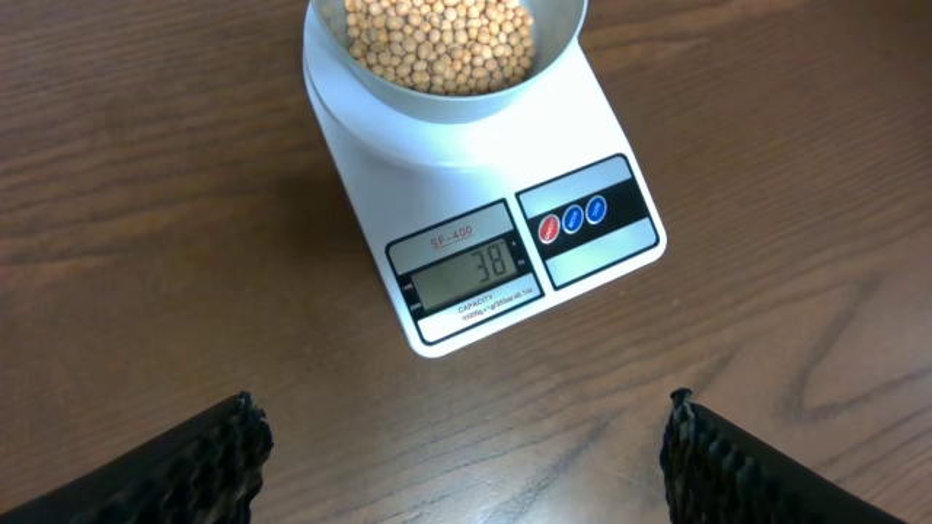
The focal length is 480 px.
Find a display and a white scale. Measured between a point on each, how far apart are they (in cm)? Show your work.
Display: pixel (476, 268), depth ≈ 24.2 cm
White scale: pixel (503, 204), depth ≈ 24.6 cm
Gap in the image plane ≈ 3.6 cm
Depth gap = 24.6 - 24.2 = 0.4 cm
Distance = sqrt(gap in the image plane^2 + depth gap^2) = sqrt(3.6^2 + 0.4^2) = 3.6 cm
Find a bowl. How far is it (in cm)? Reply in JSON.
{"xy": [561, 24], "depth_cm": 21.6}
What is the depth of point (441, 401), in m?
0.24
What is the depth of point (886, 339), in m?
0.28
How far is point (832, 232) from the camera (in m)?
0.29
